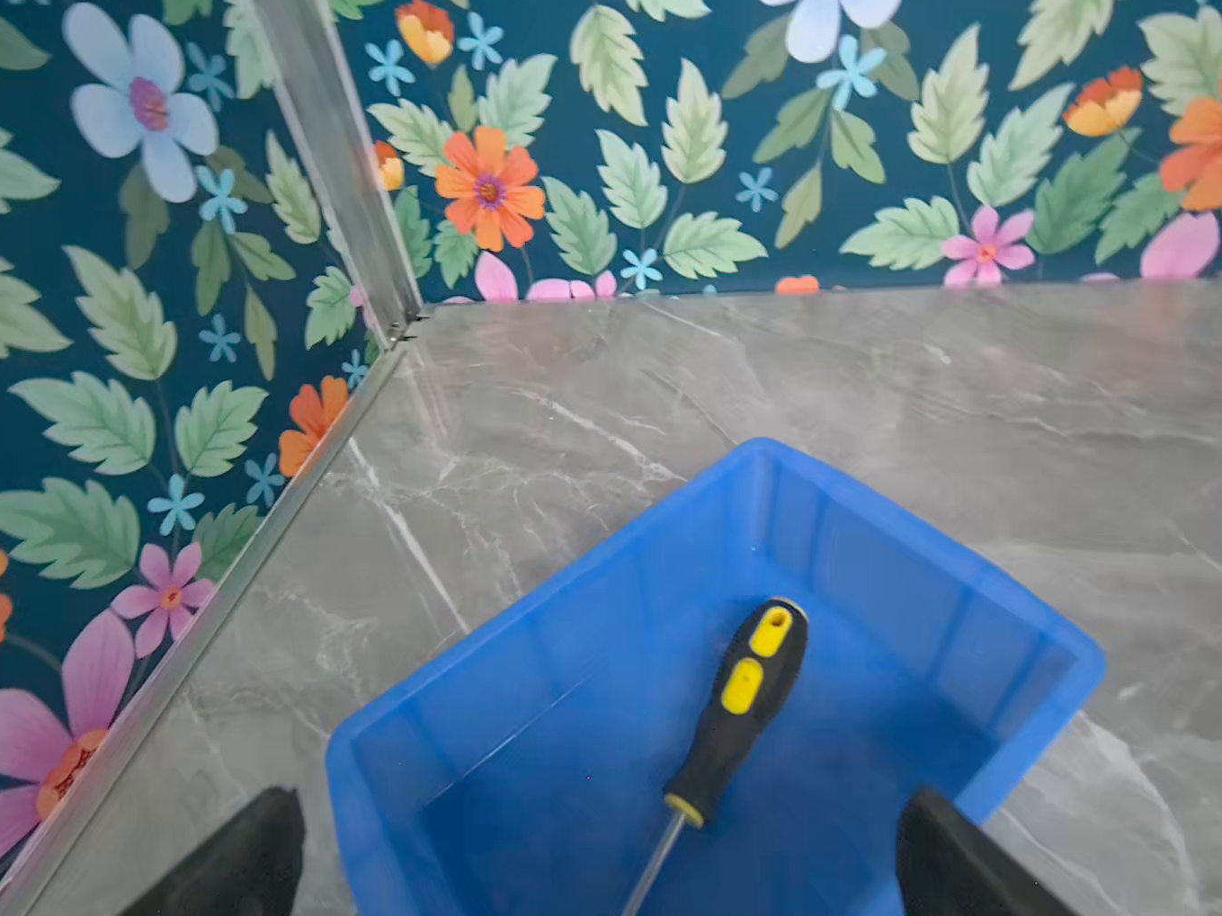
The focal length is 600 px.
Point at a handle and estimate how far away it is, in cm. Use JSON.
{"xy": [765, 653], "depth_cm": 22.2}
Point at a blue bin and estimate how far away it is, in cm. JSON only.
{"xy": [502, 769], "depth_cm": 23.0}
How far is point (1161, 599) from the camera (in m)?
0.25
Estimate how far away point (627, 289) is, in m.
0.52
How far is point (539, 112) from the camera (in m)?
0.44
